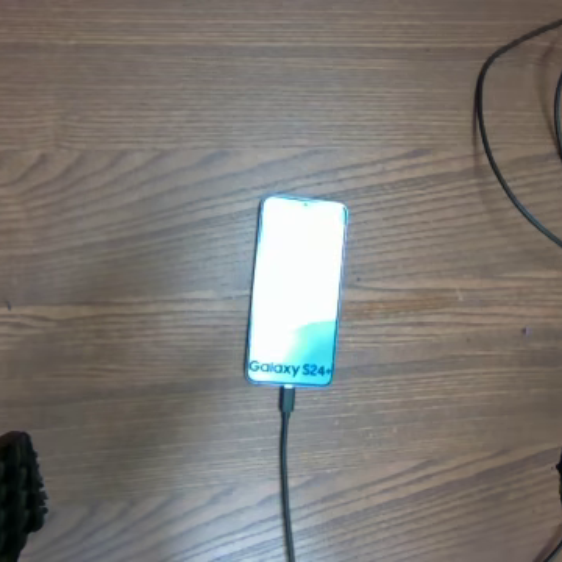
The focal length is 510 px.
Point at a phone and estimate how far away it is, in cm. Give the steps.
Position in the image: (302, 224)
Opposite edges: (288, 384), (304, 199)
Size in pixels = √((304 - 288)² + (384 - 199)²) = 186 px
Actual size ≈ 15.8 cm
Depth = focal length · actual size / size in pixels = 510 · 15.8 / 186 = 43.3 cm
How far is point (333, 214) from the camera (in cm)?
44.0
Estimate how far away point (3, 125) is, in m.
0.402
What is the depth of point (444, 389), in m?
0.463
